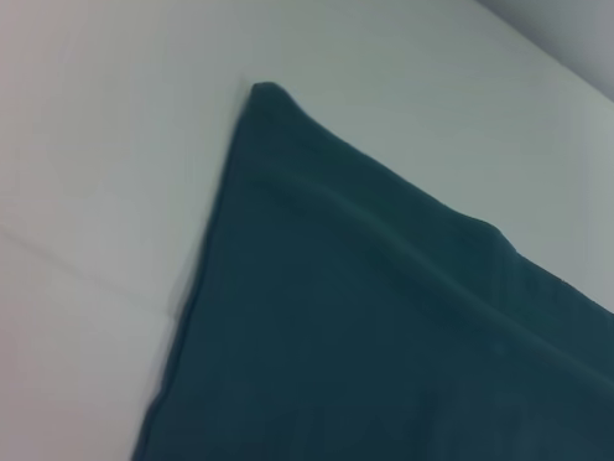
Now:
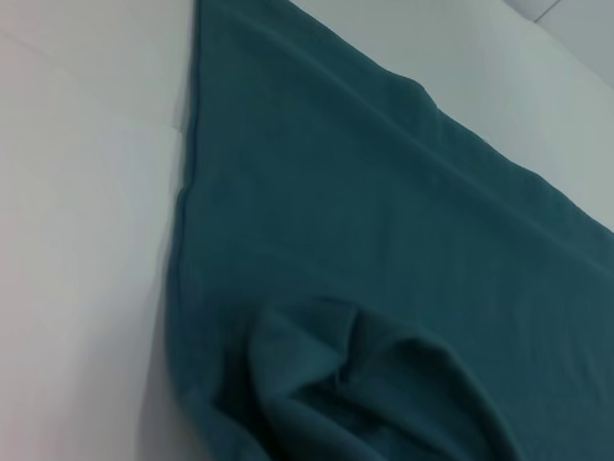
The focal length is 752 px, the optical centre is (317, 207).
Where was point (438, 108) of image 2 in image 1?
[518, 253]
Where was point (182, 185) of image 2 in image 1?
[158, 391]
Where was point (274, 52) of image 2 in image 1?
[313, 206]
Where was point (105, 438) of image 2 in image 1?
out of view
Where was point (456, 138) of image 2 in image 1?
[538, 289]
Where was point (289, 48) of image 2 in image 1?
[332, 200]
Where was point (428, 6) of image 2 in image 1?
[522, 126]
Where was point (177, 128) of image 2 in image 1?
[171, 316]
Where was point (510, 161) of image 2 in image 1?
[609, 313]
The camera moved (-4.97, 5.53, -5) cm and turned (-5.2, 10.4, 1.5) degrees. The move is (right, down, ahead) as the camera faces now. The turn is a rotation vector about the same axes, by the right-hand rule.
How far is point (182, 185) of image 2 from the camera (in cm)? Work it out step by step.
In image 1: (158, 391)
Lens distortion: small
Corrected for the turn = (158, 391) rotated by (5.2, -10.4, -1.5) degrees = (17, 334)
Disparity in x = 17 − 182 = -165 px
Pixels from centre = 17 − 317 = -300 px
Depth = (focal length × move right − pixels from centre × move ahead) ÷ disparity = (752 × (-4.97) − (-300) × (-5)) ÷ (-165) = (-3737.44 − 1500) ÷ (-165) = -5237.44 ÷ (-165) = 31.7 cm
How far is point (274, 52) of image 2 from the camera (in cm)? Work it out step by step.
In image 1: (313, 206)
Lens distortion: small
Corrected for the turn = (313, 206) rotated by (5.2, -10.4, -1.5) degrees = (174, 139)
Disparity in x = 174 − 274 = -100 px
Pixels from centre = 174 − 317 = -143 px
Depth = (focal length × move right − pixels from centre × move ahead) ÷ disparity = (752 × (-4.97) − (-143) × (-5)) ÷ (-100) = (-3737.44 − 715) ÷ (-100) = -4452.44 ÷ (-100) = 44.5 cm
